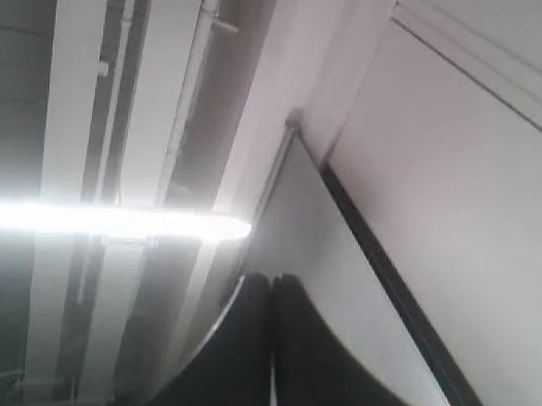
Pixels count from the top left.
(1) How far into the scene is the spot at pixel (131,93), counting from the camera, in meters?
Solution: ~1.993 m
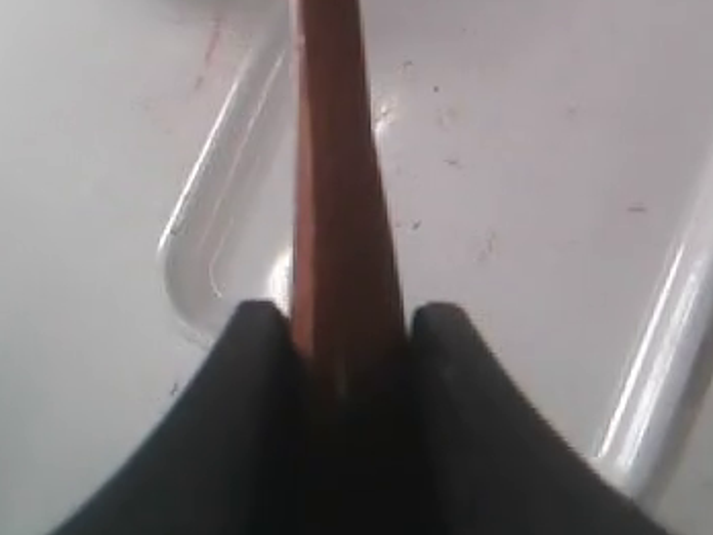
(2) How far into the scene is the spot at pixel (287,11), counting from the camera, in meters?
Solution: ~0.424 m
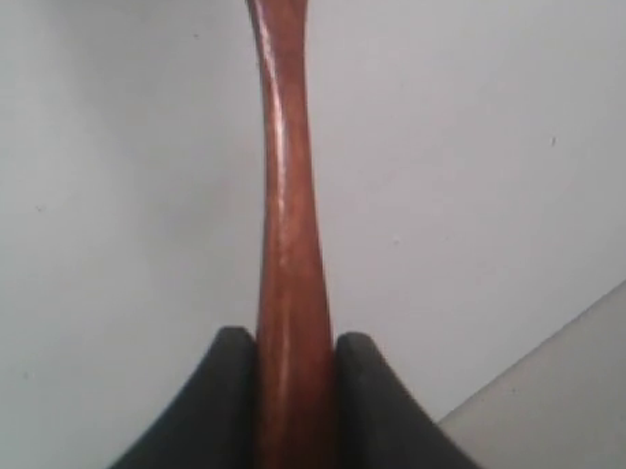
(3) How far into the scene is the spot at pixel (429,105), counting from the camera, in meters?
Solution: ~0.379 m
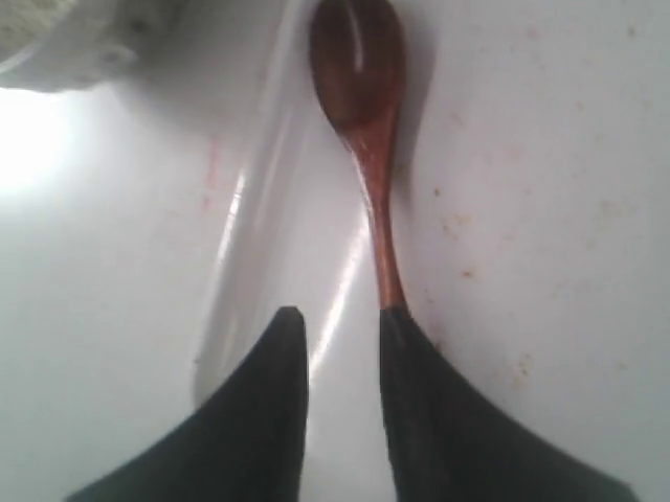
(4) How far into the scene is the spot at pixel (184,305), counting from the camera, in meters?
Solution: ~0.229 m
